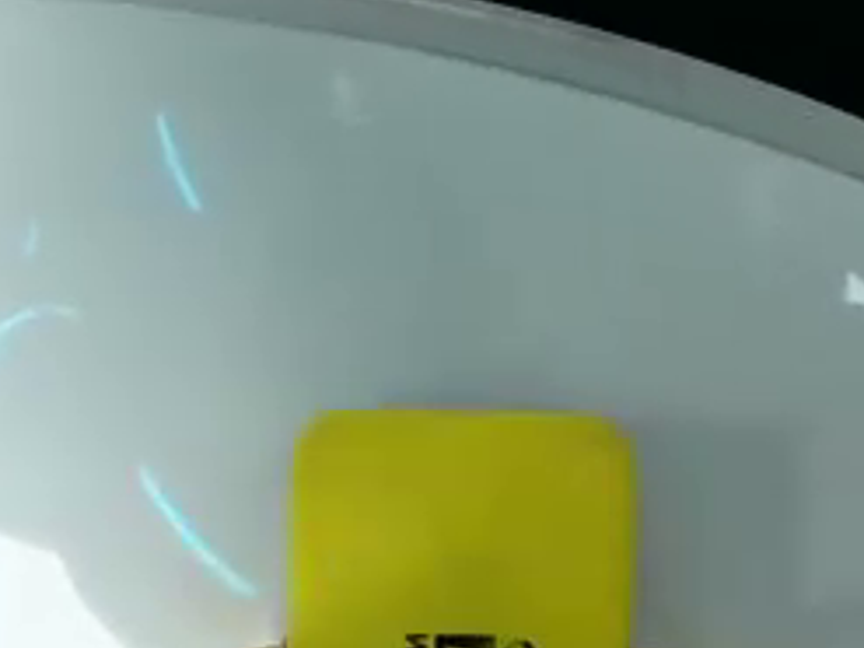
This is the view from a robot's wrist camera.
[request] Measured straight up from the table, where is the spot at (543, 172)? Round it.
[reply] roughly 0 cm
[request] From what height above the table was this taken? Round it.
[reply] roughly 13 cm
